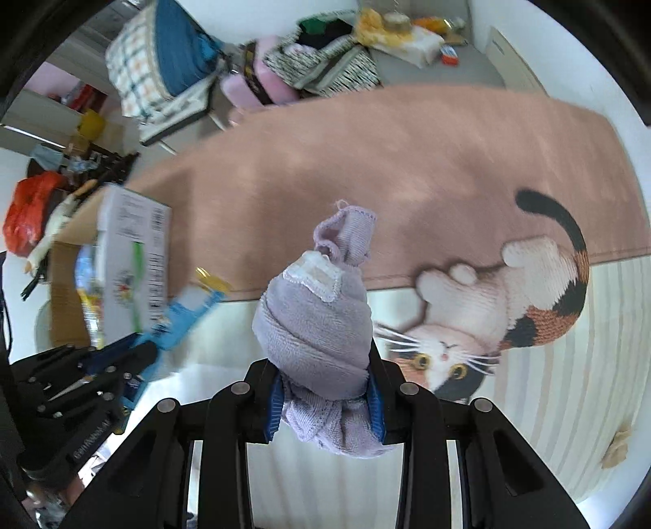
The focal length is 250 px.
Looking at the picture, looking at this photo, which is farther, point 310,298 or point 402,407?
point 310,298

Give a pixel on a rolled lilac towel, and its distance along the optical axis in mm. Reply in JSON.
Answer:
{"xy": [317, 326], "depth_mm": 88}

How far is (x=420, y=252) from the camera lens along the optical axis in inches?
8.56

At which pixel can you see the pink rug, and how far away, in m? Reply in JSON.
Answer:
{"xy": [407, 163], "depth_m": 0.224}

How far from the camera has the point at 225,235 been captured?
0.888 ft

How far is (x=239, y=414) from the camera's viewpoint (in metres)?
0.066

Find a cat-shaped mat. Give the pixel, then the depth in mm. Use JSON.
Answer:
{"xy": [509, 309], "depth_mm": 190}

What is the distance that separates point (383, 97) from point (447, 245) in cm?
18.8

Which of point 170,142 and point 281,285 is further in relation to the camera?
point 170,142

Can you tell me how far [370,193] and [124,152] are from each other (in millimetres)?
2472

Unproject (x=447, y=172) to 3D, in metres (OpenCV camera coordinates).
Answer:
(0.124, -0.103, 0.213)

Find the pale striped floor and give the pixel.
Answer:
(549, 407)

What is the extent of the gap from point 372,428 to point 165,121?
117.4 cm

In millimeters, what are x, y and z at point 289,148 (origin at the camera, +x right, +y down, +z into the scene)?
(-39, -145, 258)

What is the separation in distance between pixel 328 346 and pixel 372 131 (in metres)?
0.240

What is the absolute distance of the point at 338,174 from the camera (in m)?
0.241

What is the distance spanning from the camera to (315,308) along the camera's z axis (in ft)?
0.292

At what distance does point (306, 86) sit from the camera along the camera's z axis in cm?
62.0

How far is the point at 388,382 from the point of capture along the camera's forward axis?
80mm

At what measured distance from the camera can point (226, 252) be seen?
0.881ft

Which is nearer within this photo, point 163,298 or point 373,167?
point 373,167
